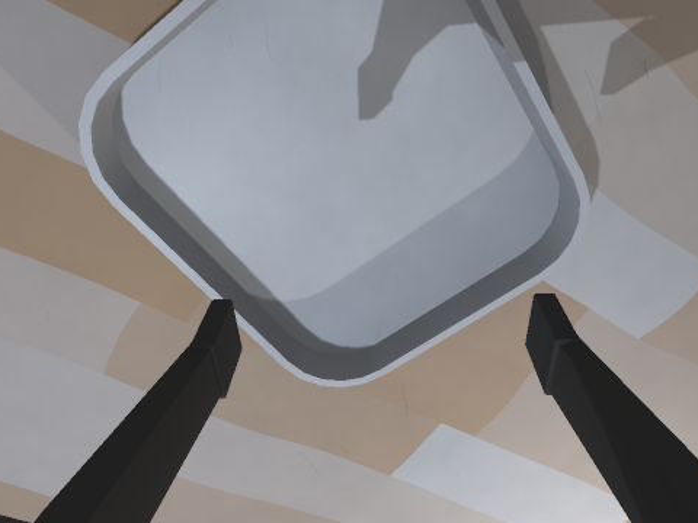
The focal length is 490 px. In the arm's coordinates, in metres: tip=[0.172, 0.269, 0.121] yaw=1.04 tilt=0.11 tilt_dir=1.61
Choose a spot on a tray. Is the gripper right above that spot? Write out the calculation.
Tray: at (339, 170)
Going straight down, the gripper lands at: (356, 188)
Error right in the image ≈ -0.008 m
Error up in the image ≈ 0.008 m
Image right, in the arm's axes = (cos(yaw), sin(yaw)) = (cos(1.04), sin(1.04)) = (0.506, 0.862)
Image up, in the arm's axes = (-sin(yaw), cos(yaw)) = (-0.862, 0.506)
Move = error right × image right + error up × image up = -0.008 × (0.506, 0.862) + 0.008 × (-0.862, 0.506) = (-0.011, -0.003) m
New position = tip + move = (0.172, 0.269) + (-0.011, -0.003) = (0.161, 0.266) m
Length of the move = √((-0.011)² + (-0.003)²) = 0.011 m
Lined up (within 0.02 m)? 0.011 < 0.02, so yes
